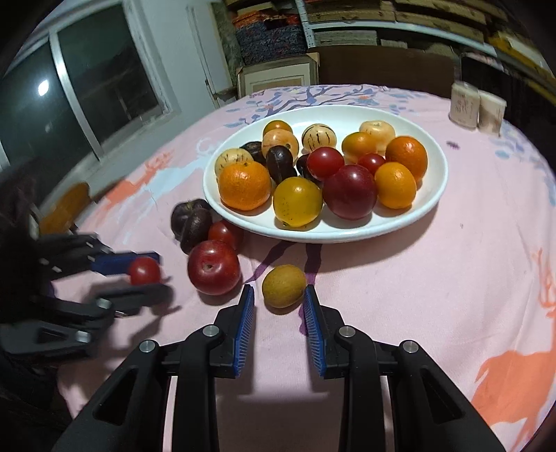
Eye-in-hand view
Measured in real life, the narrower of the small yellow fruit near 284,284 and the red fruit near 213,263 is the small yellow fruit.
Going from the dark fruit near 197,225 to the red fruit near 213,263 in camera left/right, up/down and forward/back terms: 2.2 centimetres right, 2.6 centimetres down and 2.9 centimetres back.
Relative to the red fruit near 213,263, the white plate near 344,120 in camera depth is farther.
